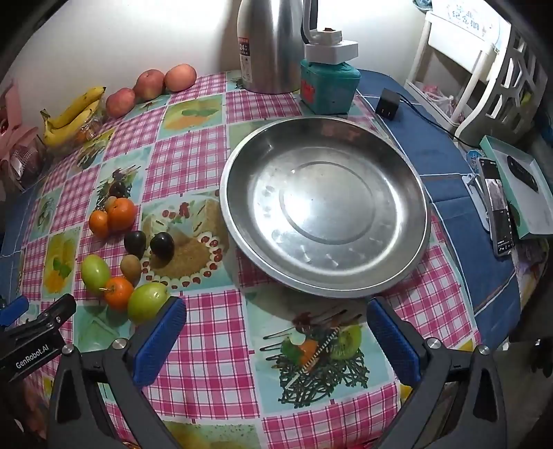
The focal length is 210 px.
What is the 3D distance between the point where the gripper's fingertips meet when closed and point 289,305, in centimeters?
6.5

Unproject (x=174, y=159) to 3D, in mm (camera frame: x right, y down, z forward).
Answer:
(-145, -112, 266)

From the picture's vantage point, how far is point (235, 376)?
0.15 metres

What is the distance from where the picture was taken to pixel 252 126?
0.947 feet

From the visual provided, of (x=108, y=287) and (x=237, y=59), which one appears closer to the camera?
(x=108, y=287)

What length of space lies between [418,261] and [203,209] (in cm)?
23.5

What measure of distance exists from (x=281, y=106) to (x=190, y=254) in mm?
282

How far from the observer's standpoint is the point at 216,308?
188mm

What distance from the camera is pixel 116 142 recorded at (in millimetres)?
294

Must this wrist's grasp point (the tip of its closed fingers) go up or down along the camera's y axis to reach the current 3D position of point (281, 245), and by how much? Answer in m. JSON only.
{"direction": "up", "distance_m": 0.029}

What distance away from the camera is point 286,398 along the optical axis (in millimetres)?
142

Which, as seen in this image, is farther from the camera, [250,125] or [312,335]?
[250,125]

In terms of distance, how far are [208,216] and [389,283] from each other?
19.7cm

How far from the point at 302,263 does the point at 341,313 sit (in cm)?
6.2

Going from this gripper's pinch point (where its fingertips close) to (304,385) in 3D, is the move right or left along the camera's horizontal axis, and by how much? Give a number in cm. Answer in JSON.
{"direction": "right", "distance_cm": 2.4}

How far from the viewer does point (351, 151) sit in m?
0.26

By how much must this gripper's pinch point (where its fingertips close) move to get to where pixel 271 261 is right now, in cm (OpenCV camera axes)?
(-0.5, -1.5, 5.9)

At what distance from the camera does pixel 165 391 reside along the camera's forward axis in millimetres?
141

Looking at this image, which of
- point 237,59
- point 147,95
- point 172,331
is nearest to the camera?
point 172,331

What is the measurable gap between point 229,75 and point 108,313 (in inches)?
20.21

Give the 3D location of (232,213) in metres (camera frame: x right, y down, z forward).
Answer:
(-0.040, -0.022, 0.195)

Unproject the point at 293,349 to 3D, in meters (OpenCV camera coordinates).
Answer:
(0.015, 0.096, 0.165)

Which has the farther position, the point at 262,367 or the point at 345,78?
the point at 345,78

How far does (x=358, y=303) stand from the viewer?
183 mm

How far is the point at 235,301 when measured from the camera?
0.19 meters

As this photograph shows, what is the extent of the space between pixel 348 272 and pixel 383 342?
12.5 centimetres

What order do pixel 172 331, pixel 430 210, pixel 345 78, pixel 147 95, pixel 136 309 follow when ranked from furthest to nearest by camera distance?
pixel 147 95
pixel 345 78
pixel 430 210
pixel 136 309
pixel 172 331
